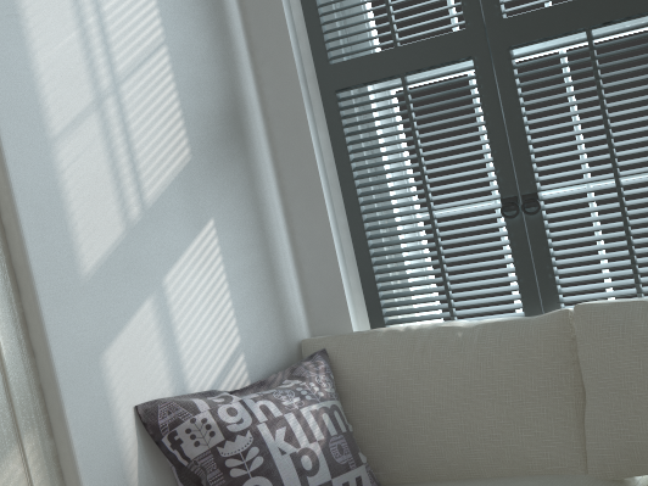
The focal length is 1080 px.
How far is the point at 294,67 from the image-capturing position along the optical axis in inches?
99.4

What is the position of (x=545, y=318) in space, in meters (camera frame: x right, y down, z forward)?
(0.46, 0.16, 2.21)

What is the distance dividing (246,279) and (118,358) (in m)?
0.43

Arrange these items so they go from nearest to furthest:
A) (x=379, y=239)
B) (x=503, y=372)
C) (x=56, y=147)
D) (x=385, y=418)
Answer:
(x=56, y=147) < (x=503, y=372) < (x=385, y=418) < (x=379, y=239)

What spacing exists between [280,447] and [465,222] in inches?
24.5

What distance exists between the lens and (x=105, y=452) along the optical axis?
6.63 ft

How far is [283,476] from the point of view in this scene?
2.11 metres

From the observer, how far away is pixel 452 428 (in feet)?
7.42

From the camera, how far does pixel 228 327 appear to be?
236cm

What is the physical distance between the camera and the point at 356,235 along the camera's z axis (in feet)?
8.15

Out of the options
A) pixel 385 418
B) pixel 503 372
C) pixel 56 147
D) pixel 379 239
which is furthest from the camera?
pixel 379 239

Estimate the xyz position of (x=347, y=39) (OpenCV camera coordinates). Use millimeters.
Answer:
(55, -470, 2497)

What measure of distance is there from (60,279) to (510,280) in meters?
0.92

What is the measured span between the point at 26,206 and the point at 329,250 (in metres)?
0.81

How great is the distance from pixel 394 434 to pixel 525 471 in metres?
0.31

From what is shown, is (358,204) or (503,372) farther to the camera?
(358,204)

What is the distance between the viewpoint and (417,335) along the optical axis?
2377mm

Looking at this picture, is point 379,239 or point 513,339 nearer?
point 513,339

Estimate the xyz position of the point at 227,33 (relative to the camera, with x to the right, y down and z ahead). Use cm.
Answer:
(-22, -48, 251)

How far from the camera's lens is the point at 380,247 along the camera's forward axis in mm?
2523

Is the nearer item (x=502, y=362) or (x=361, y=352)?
(x=502, y=362)

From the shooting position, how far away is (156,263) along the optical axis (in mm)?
2204

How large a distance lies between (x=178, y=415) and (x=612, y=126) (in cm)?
103
